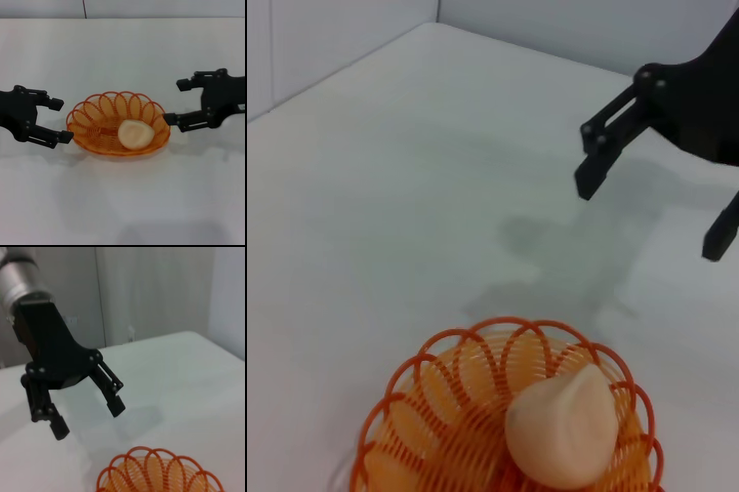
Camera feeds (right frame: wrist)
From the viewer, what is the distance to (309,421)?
0.335m

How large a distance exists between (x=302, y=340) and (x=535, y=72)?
531 millimetres

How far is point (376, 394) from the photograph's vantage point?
1.172 feet

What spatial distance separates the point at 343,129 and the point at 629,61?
0.437 meters

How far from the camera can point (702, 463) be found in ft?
1.181

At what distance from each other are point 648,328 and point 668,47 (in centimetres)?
51.4

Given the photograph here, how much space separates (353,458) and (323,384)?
52 millimetres

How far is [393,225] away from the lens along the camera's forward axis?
48.7cm

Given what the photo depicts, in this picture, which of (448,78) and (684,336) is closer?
(684,336)

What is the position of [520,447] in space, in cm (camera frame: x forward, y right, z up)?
(28.9, 1.2, -9.3)

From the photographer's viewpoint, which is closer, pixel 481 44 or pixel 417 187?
pixel 417 187

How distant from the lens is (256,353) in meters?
0.364

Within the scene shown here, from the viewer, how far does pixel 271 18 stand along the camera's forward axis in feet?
1.793

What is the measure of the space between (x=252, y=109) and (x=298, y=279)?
0.226m

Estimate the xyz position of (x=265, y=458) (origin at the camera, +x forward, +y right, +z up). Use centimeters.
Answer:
(31.4, -11.4, -10.7)

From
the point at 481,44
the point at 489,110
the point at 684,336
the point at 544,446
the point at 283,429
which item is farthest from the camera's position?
the point at 481,44

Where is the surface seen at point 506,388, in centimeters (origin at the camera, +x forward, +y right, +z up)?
(34.7, 0.7, -7.9)

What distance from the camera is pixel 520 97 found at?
2.376 ft

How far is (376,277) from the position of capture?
43.5 centimetres

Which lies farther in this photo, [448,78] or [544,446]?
[448,78]

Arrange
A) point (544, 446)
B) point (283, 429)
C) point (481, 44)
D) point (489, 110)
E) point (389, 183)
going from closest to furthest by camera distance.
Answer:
point (544, 446) → point (283, 429) → point (389, 183) → point (489, 110) → point (481, 44)

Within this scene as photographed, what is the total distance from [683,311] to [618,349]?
0.074 m

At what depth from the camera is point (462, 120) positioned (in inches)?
25.68
